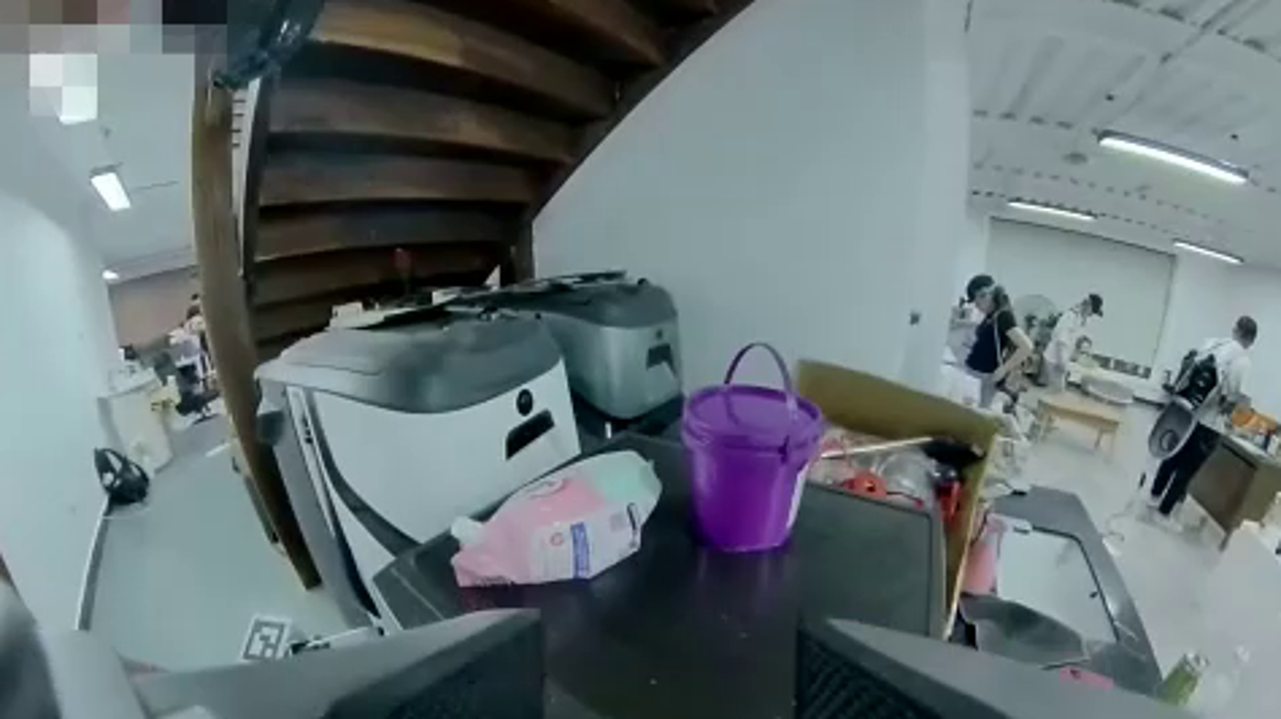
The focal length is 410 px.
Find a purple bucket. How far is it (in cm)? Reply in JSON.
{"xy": [752, 441], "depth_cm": 41.3}
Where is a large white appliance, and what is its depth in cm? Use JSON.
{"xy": [404, 423], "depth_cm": 58.5}
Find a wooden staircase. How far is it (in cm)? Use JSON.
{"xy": [512, 58], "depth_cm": 94.0}
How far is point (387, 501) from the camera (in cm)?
63.1
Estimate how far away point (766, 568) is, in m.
0.455
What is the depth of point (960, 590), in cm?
71.4
